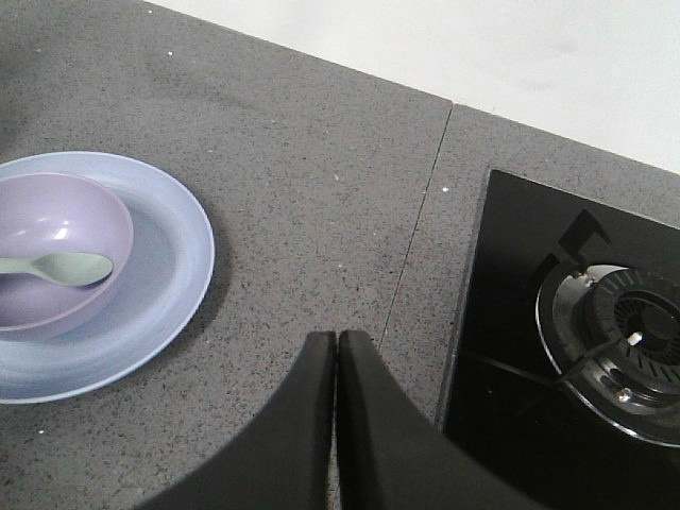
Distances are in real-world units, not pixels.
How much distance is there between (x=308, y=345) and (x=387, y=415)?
2.9cm

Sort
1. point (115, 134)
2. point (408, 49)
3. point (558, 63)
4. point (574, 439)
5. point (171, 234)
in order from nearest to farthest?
point (574, 439) < point (171, 234) < point (115, 134) < point (558, 63) < point (408, 49)

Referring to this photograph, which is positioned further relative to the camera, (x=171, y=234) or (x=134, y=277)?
(x=171, y=234)

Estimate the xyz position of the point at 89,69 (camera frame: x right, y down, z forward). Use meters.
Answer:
(-0.269, -0.179, 0.566)

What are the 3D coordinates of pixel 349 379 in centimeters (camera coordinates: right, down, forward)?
(0.1, 2.6, 9.5)

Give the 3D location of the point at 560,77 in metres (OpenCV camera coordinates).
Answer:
(0.235, -0.172, 0.571)

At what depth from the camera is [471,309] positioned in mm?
438

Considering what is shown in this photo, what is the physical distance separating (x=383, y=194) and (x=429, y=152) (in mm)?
90

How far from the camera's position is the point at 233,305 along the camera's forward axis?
1.352ft

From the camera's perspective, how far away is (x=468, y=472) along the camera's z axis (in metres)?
0.067

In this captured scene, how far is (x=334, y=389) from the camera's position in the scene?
0.317ft

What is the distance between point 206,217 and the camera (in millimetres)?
426

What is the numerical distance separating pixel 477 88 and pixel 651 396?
372 millimetres

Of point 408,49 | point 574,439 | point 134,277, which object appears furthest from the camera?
point 408,49

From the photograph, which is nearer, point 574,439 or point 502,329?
point 574,439

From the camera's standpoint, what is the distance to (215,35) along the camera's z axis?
2.121 ft

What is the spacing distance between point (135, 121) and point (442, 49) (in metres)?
0.338

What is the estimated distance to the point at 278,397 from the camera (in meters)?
0.087

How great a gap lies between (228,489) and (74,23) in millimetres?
685

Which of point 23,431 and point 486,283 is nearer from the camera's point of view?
point 23,431

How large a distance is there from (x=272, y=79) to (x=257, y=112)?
0.209 feet

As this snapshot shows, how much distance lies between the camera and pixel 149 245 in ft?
1.398

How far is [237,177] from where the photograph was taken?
0.501 m
